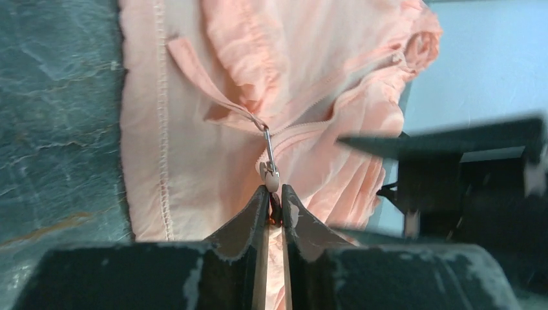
If I wanted my jaws lined up with the fabric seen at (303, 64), how far would I slide sideways?
Answer: Right by 2.4 cm.
How far would my fingertips travel in a straight line to get to the zip slider seen at (273, 180)?
Answer: Approximately 0.9 cm.
How far away from the viewer does the fabric sit?
Answer: Approximately 23.4 cm.
